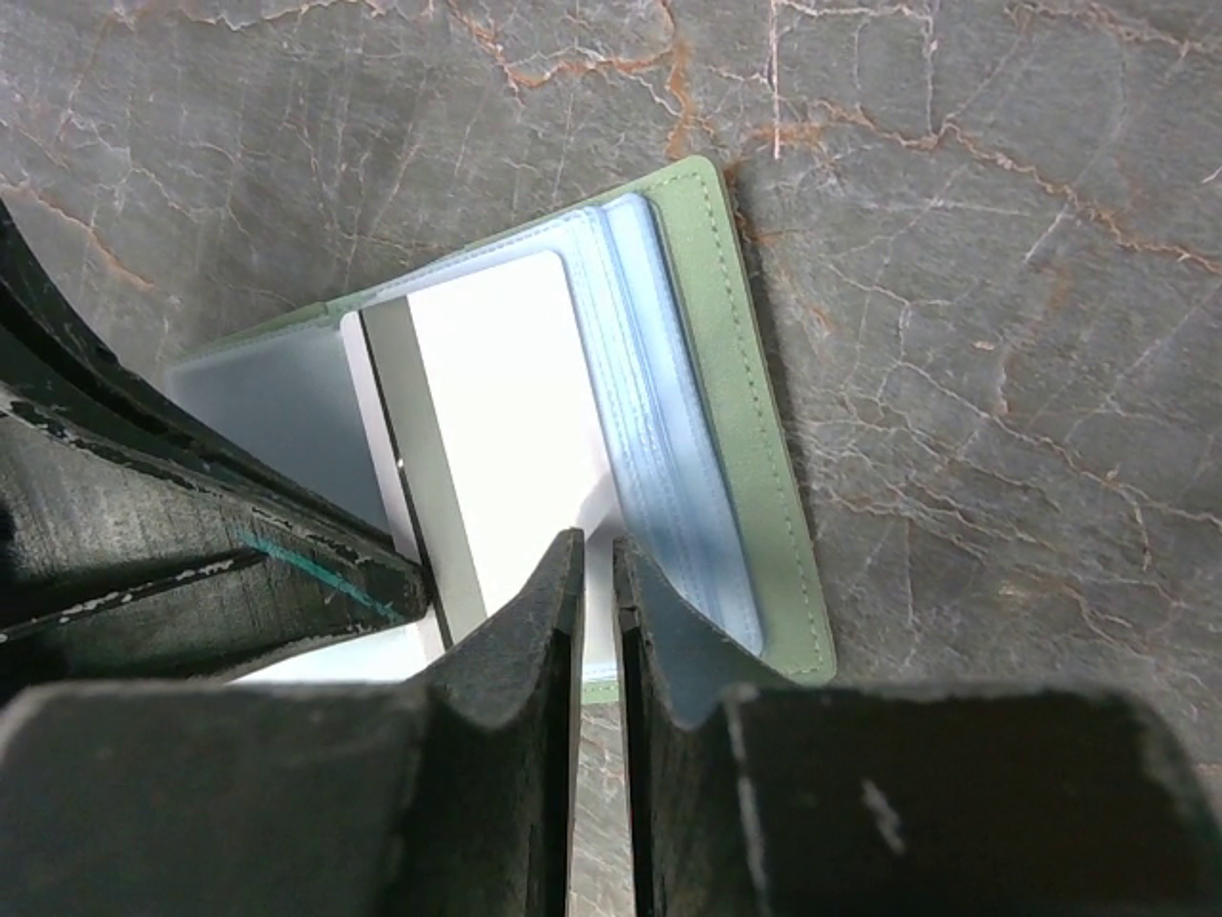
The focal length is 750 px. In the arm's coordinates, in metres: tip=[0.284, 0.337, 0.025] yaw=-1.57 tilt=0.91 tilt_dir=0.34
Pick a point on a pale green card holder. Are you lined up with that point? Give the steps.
Pale green card holder: at (690, 199)
Going straight down, the gripper lands at: (622, 539)
Error right in the picture ≈ 0.018 m
Error up in the picture ≈ 0.068 m
Picture right, in the arm's axes = (cos(yaw), sin(yaw)) = (cos(-1.57), sin(-1.57)) = (0.001, -1.000)
Picture up, in the arm's axes = (-sin(yaw), cos(yaw)) = (1.000, 0.001)
Move = error right × picture right + error up × picture up = 0.018 × (0.001, -1.000) + 0.068 × (1.000, 0.001) = (0.068, -0.018) m
New position = tip + move = (0.284, 0.337) + (0.068, -0.018) = (0.352, 0.319) m
Distance to move = √(0.068² + (-0.018)²) = 0.070 m
Lined up (within 0.02 m)? 0.070 ≥ 0.02, so no
